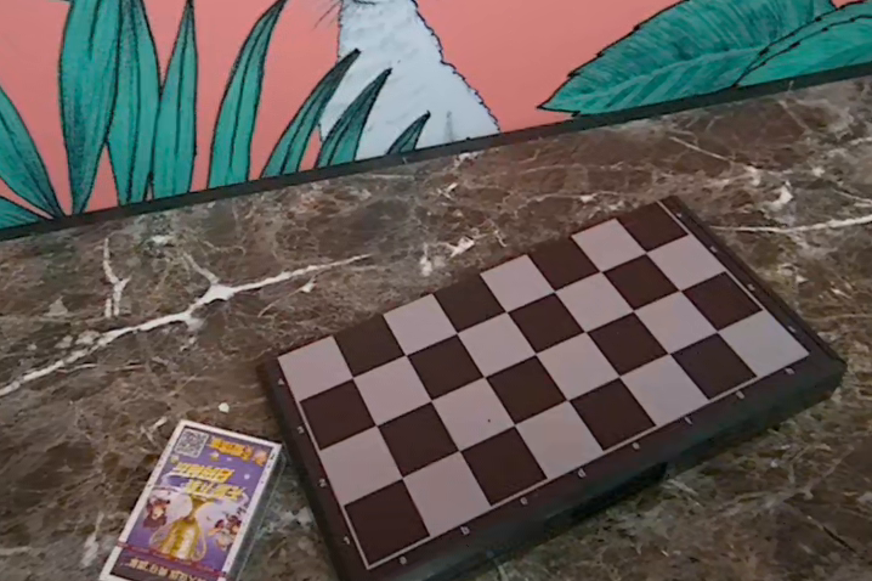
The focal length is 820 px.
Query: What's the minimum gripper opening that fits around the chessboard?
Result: 14.5 cm
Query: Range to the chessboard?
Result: 42.6 cm
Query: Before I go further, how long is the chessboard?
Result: 27.6 cm
